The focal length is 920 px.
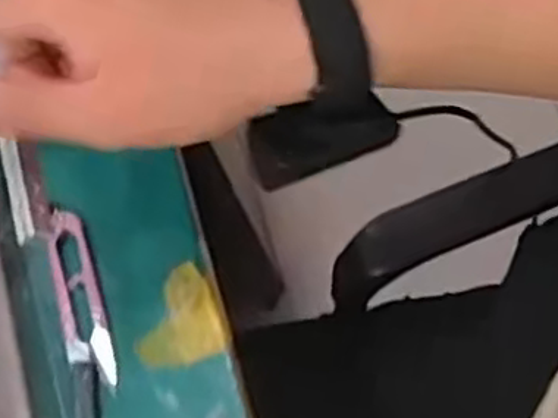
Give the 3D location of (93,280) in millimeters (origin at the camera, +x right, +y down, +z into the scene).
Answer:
(-94, 37, 487)

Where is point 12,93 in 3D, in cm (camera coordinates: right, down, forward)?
(-10.1, -4.4, 36.5)

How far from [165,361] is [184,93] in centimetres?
15.4

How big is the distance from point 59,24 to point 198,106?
0.061 m

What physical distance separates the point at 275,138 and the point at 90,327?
0.479ft

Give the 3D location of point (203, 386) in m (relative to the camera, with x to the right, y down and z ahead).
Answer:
(-0.036, 0.086, 0.456)

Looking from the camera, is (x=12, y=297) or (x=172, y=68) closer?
(x=172, y=68)

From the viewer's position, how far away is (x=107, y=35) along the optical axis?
36.2cm

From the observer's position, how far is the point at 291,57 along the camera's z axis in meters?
0.382

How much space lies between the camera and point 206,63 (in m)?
0.371

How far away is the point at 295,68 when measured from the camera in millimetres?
382

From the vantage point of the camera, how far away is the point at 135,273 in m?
0.484

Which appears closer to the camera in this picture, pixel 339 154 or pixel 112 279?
pixel 339 154

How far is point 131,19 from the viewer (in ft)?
1.198

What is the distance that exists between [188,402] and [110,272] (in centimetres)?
8.2

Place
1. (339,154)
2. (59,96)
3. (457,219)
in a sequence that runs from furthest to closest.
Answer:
(457,219) > (339,154) > (59,96)

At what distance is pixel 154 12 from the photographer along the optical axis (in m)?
0.369

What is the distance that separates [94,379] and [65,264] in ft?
0.211

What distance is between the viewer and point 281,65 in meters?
0.381

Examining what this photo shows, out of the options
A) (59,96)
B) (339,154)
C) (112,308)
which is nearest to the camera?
(59,96)

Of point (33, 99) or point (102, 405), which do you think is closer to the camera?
point (33, 99)

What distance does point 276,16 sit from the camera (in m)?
0.384
